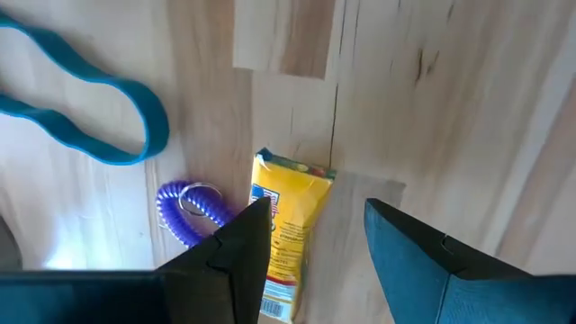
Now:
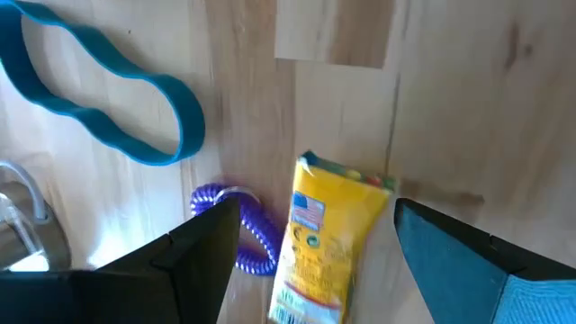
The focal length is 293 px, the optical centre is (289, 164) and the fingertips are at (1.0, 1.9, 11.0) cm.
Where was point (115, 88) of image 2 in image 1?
[75, 90]
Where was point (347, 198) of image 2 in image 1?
[298, 188]
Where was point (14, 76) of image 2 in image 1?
out of view
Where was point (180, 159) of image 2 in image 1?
[145, 159]
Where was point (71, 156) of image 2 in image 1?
[24, 158]
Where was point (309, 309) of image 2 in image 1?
[268, 287]
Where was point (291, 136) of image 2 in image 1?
[248, 135]
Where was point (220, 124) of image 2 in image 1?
[183, 125]
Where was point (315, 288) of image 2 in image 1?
[272, 268]
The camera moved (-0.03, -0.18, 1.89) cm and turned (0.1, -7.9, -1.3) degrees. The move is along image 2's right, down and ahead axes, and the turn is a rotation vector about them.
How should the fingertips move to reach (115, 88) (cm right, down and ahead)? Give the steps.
In image 1: (75, 90)
Lens distortion: small
Corrected for the turn = (75, 90) rotated by (-0.1, 7.9, 1.3) degrees = (133, 93)
Disparity in x = 133 - 115 = 18 px
Pixels from centre = 133 - 289 = -156 px
Depth = (focal length · move right - pixels from centre · move ahead) / disparity = (293 · (-0.03) - (-156) · 1.89) / 18 = (-8.79 - (-294.84)) / 18 = 286.05 / 18 = 15.9 cm
Right of the camera ≈ -9.6 cm
Down from the camera ≈ -4.2 cm
Offset = (right, down, depth) - fingertips = (-9.6, -4.2, 15.9) - (1.0, 1.9, 11.0) = (-10.6, -6.1, 4.9) cm
Is that point where the fingertips would close? no
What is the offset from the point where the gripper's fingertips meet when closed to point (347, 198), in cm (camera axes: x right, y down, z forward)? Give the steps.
In image 1: (298, 188)
Lens distortion: small
Corrected for the turn = (298, 188) rotated by (-0.1, 7.9, 1.3) degrees = (338, 190)
Disparity in x = 338 - 347 = -9 px, too small to triangulate
Depth by eye ≈ 10.3 cm
Right of the camera = (x - centre x) · depth / focal length = (347 - 289) · 10.3 / 293 = 2.0 cm
Down from the camera = (y - centre y) · depth / focal length = (198 - 164) · 10.3 / 293 = 1.2 cm
Offset = (right, down, depth) - fingertips = (2.0, 1.2, 10.3) - (1.0, 1.9, 11.0) = (1.0, -0.7, -0.7) cm
Is that point where the fingertips would close? yes
